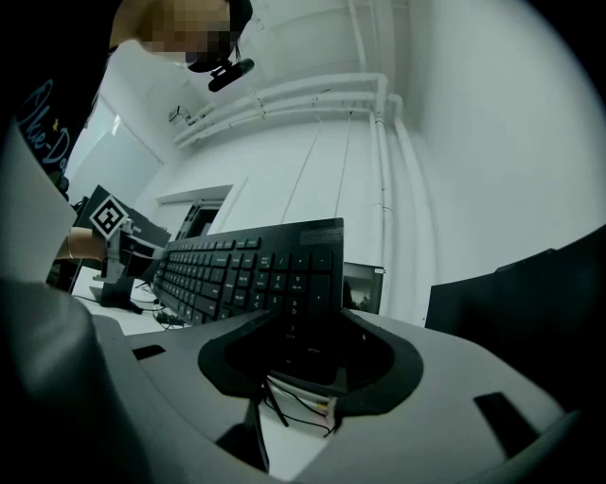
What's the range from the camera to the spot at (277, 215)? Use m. ~0.852 meters
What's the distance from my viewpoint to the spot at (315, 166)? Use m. ~0.968 meters
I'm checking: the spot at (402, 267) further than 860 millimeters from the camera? nope
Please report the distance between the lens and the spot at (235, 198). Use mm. ~1010 millimeters
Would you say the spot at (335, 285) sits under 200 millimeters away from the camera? yep
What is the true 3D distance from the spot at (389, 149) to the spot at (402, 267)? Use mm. ~899 millimeters
